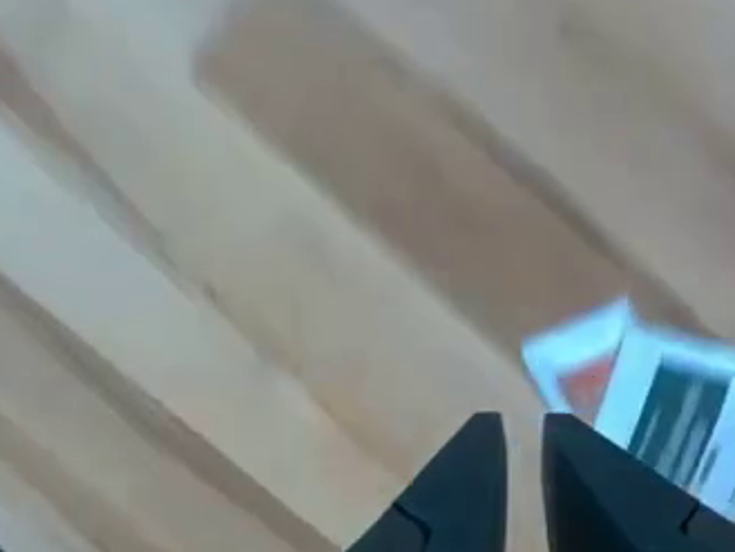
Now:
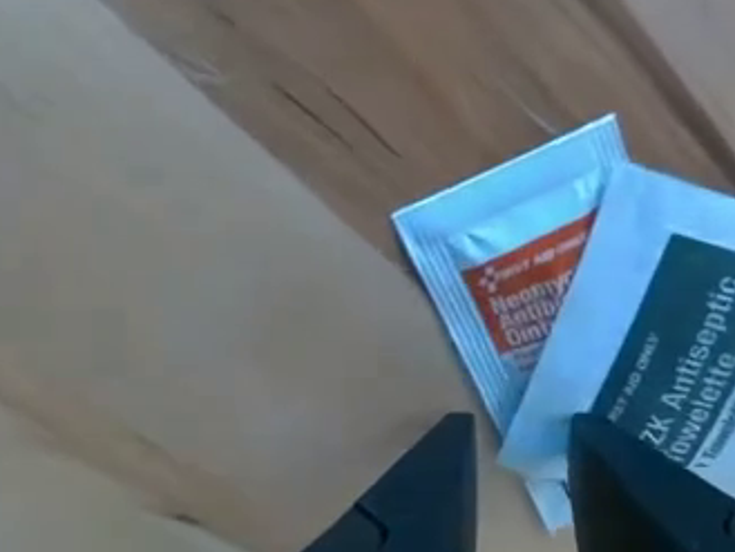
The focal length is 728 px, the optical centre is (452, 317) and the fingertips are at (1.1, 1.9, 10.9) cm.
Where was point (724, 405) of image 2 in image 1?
[703, 455]
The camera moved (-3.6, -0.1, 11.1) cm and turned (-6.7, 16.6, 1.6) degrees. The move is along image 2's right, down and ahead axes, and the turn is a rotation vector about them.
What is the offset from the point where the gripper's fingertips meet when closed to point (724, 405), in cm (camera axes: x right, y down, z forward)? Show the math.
In image 1: (703, 455)
Lens distortion: small
With the camera's turn undone = (703, 455) rotated by (6.7, -16.6, -1.6) degrees = (483, 359)
Disparity in x = 483 − 724 = -241 px
Pixels from centre = 483 − 452 = 31 px
Depth = (focal length × move right − pixels from centre × move ahead) / disparity = (728 × (-3.6) − 31 × 11.1) / (-241) = (-2620.8 − 344.1) / (-241) = -2964.9 / (-241) = 12.3 cm
Right of the camera = (x − centre x) × depth / focal length = (724 − 452) × 12.3 / 728 = 4.6 cm
Down from the camera = (y − centre y) × depth / focal length = (405 − 317) × 12.3 / 728 = 1.5 cm
Offset = (right, down, depth) − fingertips = (4.6, 1.5, 12.3) − (1.1, 1.9, 10.9) = (3.5, -0.4, 1.4) cm
Between the fingers? maybe
